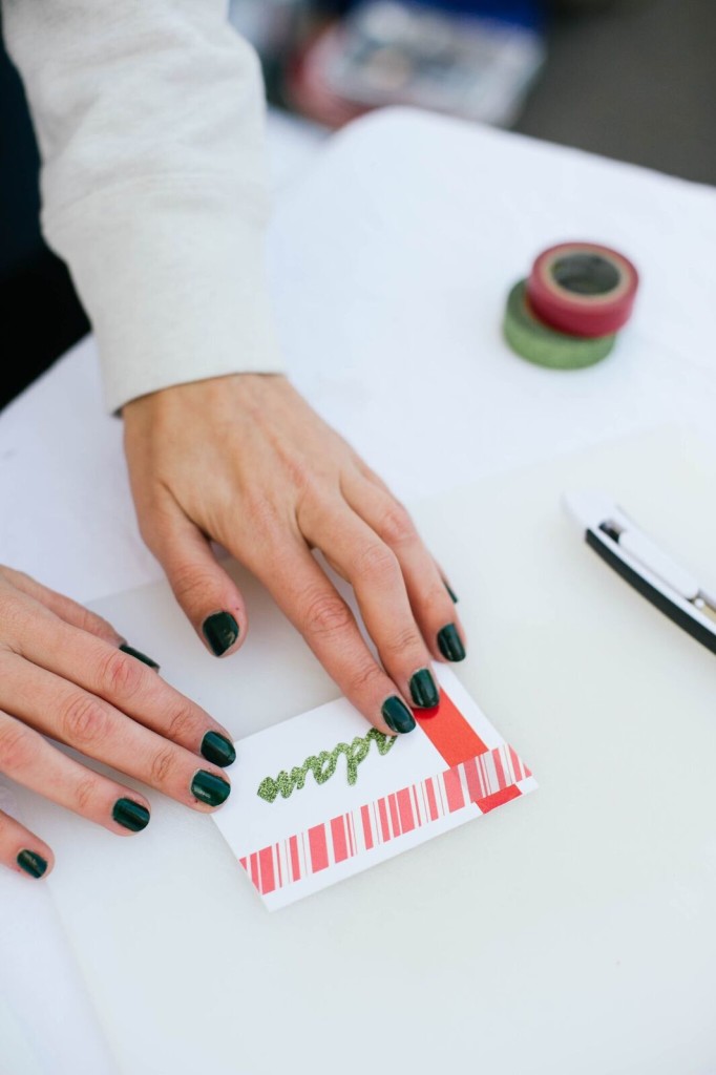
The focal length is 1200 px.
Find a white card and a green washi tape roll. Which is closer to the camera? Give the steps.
White card: at (360, 792), depth ≈ 35.4 cm
Green washi tape roll: at (548, 338), depth ≈ 45.7 cm
Comparison: 35.4 < 45.7
Answer: white card
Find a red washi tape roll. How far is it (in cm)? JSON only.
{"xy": [583, 288], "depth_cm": 46.6}
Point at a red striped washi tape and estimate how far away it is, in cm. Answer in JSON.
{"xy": [390, 818], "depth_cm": 34.8}
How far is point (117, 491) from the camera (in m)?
0.43
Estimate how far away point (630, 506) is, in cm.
41.9
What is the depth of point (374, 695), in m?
0.37
